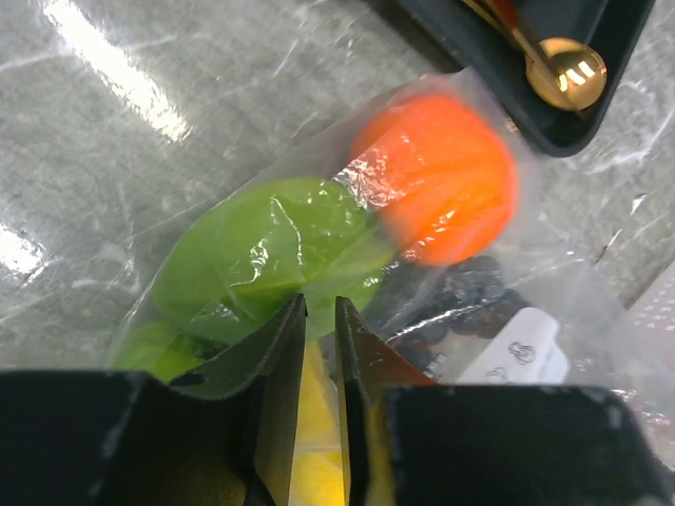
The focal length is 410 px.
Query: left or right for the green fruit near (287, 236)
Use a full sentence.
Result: To grasp the green fruit near (287, 236), the jaws have to slide left.
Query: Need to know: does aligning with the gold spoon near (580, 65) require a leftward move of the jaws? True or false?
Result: False.
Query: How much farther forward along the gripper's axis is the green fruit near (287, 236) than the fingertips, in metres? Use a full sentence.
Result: The approach depth from the fingertips to the green fruit near (287, 236) is about 0.012 metres.
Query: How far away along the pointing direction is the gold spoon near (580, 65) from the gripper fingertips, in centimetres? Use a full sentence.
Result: The approach-axis offset between the TCP and the gold spoon near (580, 65) is 16.6 centimetres.
